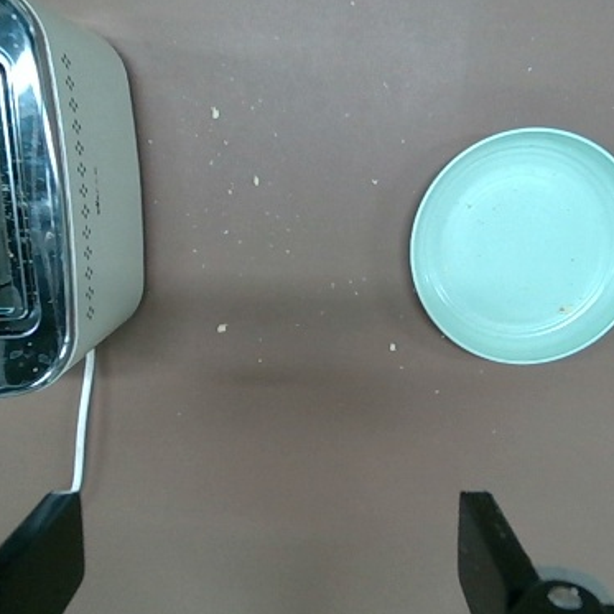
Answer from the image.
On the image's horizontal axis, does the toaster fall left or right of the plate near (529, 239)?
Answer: left
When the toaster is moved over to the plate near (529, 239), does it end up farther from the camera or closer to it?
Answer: farther
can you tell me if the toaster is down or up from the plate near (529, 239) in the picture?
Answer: up
